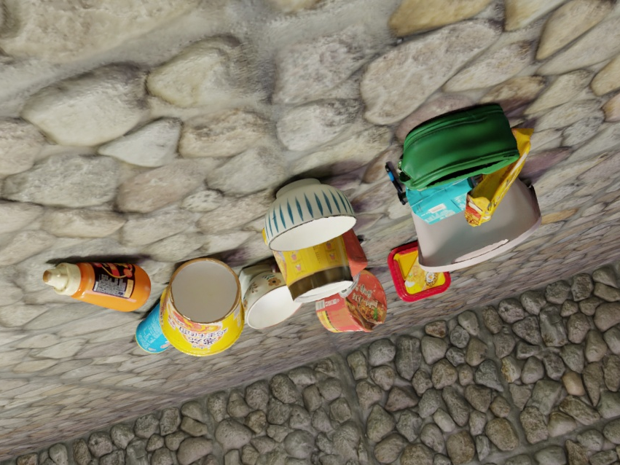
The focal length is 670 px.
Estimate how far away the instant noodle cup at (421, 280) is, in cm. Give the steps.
Endpoints: (409, 242), (427, 297)
True size ≈ 12.2 cm
Size in pixels = √((427 - 409)² + (297 - 242)²) = 58 px
Distance from the camera = focal length × true size / size in pixels = 670 × 12.2 / 58 = 140.9 cm
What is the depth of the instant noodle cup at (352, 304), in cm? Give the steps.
Endpoints: (324, 327), (382, 287)
True size ≈ 15.7 cm
Size in pixels = √((382 - 324)² + (327 - 287)²) = 70 px
Distance from the camera = focal length × true size / size in pixels = 670 × 15.7 / 70 = 150.3 cm
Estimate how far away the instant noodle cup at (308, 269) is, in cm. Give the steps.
Endpoints: (283, 278), (349, 263)
True size ≈ 10.0 cm
Size in pixels = √((349 - 283)² + (278 - 263)²) = 68 px
Distance from the camera = focal length × true size / size in pixels = 670 × 10.0 / 68 = 98.5 cm
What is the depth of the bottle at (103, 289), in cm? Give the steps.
Endpoints: (43, 282), (151, 287)
True size ≈ 14.2 cm
Size in pixels = √((151 - 43)² + (287 - 282)²) = 108 px
Distance from the camera = focal length × true size / size in pixels = 670 × 14.2 / 108 = 88.1 cm
